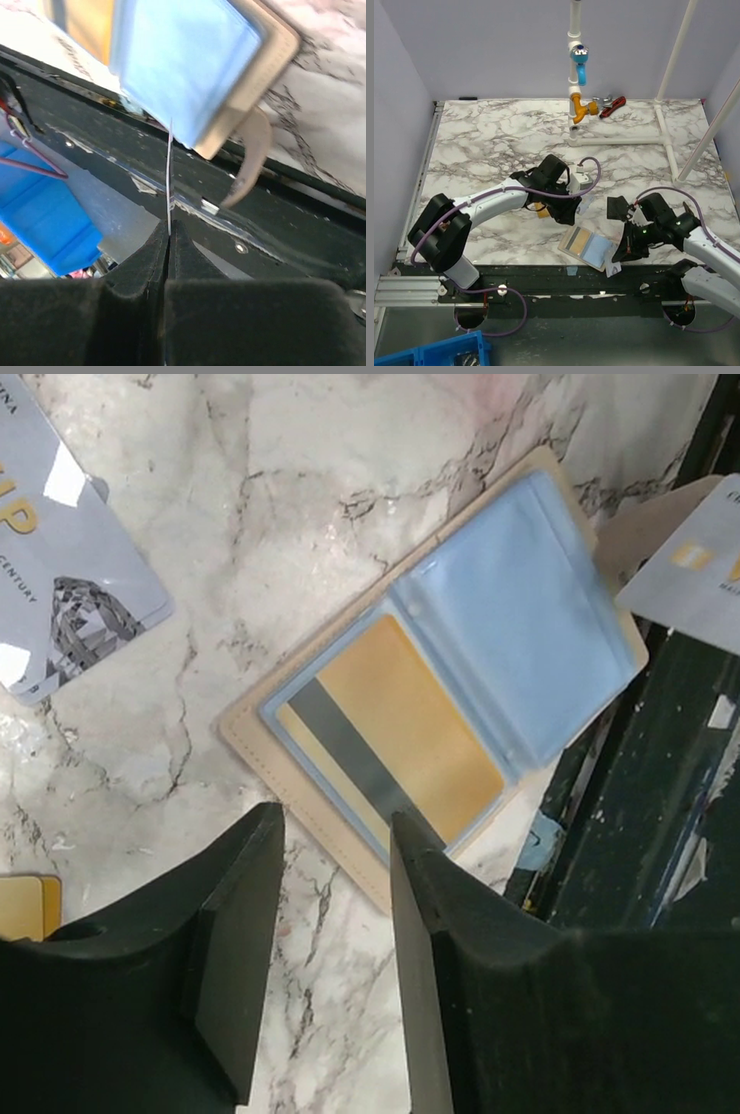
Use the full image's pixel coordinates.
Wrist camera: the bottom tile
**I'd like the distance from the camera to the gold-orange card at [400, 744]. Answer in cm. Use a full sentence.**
Relative to the camera, the gold-orange card at [400, 744] sits at a depth of 21.8 cm.

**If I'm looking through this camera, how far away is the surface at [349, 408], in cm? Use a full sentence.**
From the viewpoint of this photo, the surface at [349, 408] is 19.8 cm away.

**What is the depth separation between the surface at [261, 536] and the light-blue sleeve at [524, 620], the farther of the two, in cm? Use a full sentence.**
The light-blue sleeve at [524, 620] sits deeper in the scene than the surface at [261, 536], by 3.4 cm.

